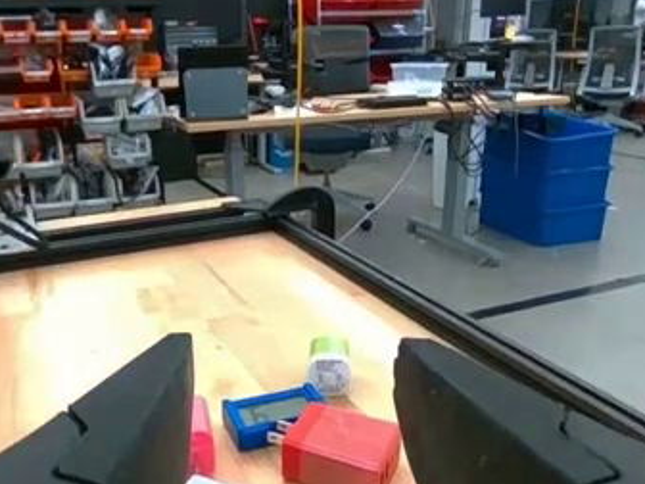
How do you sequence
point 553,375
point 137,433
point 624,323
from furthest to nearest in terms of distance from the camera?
point 624,323 → point 553,375 → point 137,433

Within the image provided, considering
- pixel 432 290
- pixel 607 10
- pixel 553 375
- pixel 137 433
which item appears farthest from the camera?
pixel 607 10

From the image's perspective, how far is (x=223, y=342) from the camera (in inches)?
19.65

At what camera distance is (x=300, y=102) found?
2.439 metres

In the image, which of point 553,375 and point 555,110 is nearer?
point 553,375

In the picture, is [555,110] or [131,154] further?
[555,110]

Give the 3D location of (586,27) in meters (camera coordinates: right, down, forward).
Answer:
(2.002, -1.650, 5.109)

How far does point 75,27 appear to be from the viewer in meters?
2.017

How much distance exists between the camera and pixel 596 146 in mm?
3019

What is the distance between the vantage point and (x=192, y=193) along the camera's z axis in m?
3.301

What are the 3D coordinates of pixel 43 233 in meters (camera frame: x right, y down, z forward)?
(-0.331, -0.010, 0.695)

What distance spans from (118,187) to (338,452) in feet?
6.730

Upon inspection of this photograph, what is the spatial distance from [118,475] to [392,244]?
3.085 m

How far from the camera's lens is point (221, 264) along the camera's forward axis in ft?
2.173

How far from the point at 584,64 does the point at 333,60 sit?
8.162ft

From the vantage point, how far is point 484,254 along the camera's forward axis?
2927 millimetres

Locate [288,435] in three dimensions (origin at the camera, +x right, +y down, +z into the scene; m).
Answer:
(-0.020, 0.108, 0.346)

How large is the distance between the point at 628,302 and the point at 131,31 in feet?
6.905

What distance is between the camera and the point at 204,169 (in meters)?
3.657

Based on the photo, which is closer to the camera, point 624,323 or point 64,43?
point 64,43

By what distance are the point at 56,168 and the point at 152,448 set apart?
2239 mm

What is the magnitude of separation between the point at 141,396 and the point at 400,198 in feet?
12.664

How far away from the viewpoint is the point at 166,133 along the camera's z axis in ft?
7.974
